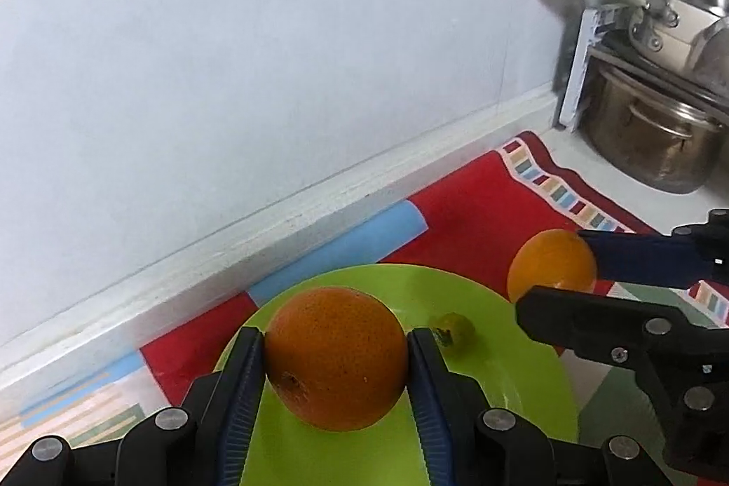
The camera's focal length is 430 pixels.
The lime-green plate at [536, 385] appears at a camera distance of 23.2 cm.
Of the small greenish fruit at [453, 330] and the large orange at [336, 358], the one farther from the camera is the small greenish fruit.
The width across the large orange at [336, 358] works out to 3.6 cm.
